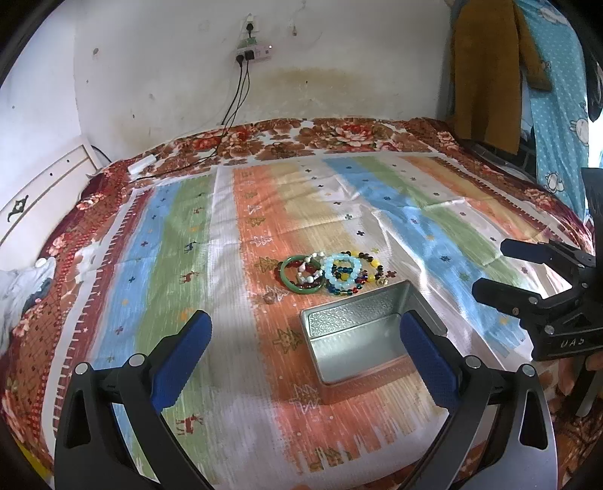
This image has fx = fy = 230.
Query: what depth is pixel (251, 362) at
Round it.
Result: 25 cm
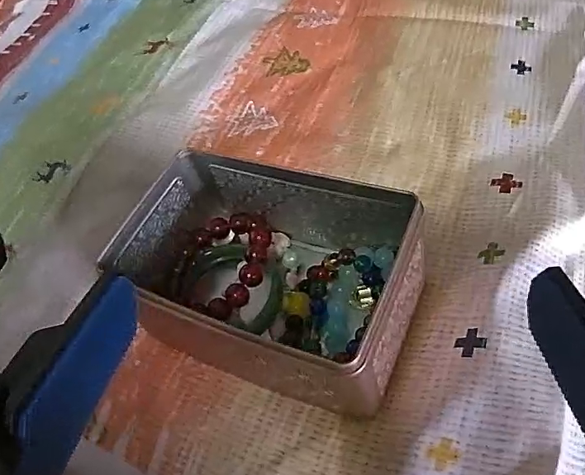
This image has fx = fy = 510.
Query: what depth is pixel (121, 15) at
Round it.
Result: 51 cm
